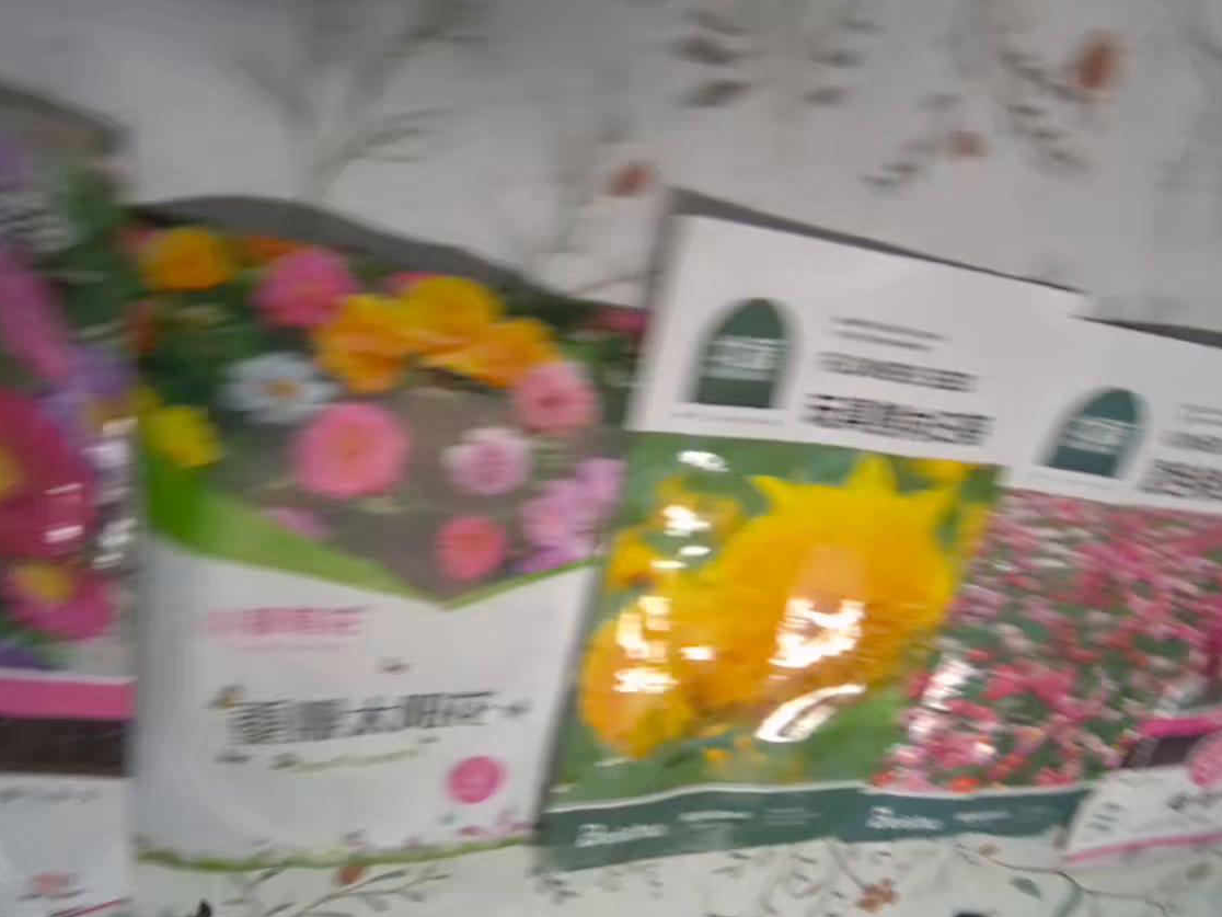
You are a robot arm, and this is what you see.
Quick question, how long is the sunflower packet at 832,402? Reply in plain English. At full length, the sunflower packet at 832,402 measures close to 0.175 meters.
